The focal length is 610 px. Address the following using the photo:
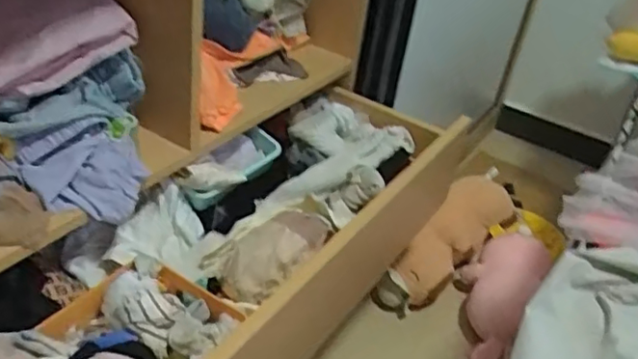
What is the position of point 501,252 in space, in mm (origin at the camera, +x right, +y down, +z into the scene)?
(419, 167, 1391)

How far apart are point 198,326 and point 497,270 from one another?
35.31 inches

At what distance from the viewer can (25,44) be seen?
0.686 meters

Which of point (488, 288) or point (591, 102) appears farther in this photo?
point (591, 102)

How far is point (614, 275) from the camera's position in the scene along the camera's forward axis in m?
0.697

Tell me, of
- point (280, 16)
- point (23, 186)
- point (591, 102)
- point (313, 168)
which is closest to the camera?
point (23, 186)

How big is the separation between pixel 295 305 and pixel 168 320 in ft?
0.459

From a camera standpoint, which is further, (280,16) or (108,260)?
(280,16)

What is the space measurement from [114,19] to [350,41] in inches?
22.13

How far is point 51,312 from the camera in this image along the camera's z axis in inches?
26.09

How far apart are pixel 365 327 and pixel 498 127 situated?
1.102 meters

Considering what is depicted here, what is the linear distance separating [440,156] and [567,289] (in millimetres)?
335

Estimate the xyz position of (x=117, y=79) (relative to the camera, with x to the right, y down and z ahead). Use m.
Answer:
(-0.253, -0.125, 0.760)

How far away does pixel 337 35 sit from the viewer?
115.1cm

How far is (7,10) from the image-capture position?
2.272 ft

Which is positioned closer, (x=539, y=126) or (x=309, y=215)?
(x=309, y=215)

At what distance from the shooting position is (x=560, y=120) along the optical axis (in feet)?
6.750

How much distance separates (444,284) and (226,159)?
61.9 centimetres

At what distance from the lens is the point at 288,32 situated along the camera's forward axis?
3.562 ft

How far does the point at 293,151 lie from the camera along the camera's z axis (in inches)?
37.72

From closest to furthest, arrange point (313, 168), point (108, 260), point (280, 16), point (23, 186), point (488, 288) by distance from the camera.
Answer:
point (23, 186)
point (108, 260)
point (313, 168)
point (280, 16)
point (488, 288)

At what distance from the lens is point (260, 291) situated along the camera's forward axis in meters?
0.732

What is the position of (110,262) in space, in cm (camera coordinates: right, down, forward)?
(-26.2, 10.5, 76.0)
